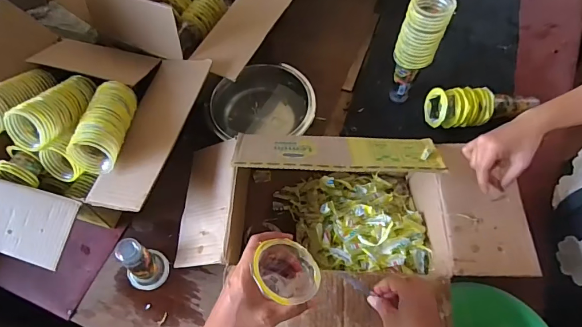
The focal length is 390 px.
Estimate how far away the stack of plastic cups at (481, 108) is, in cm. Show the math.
Opposite edges: (423, 106), (540, 103)
Physical span ≈ 23.8 cm
Apparent span = √((540 − 423)² + (106 − 103)²) = 117 px
Depth = focal length × physical span ÷ apparent span = 390 × 23.8 ÷ 117 = 79.3 cm
